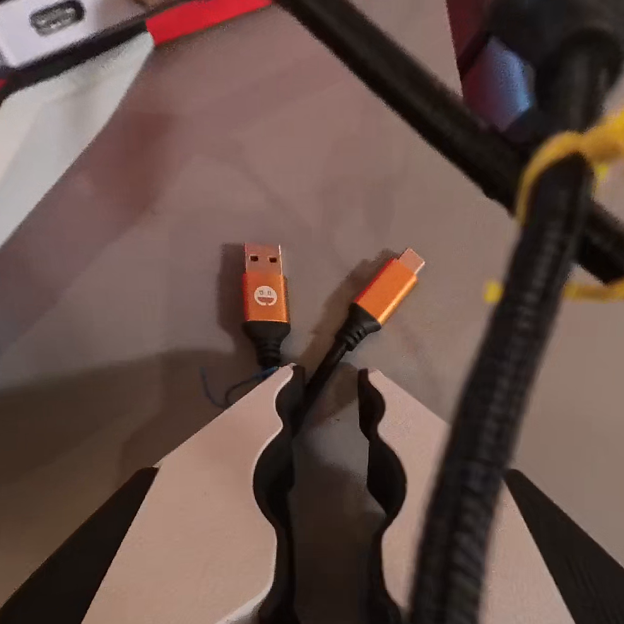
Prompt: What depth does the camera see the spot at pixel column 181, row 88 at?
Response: Roughly 21.8 cm.

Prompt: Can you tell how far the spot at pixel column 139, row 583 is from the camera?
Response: Roughly 6.8 cm.

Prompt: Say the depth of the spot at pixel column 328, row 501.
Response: Roughly 13.7 cm.

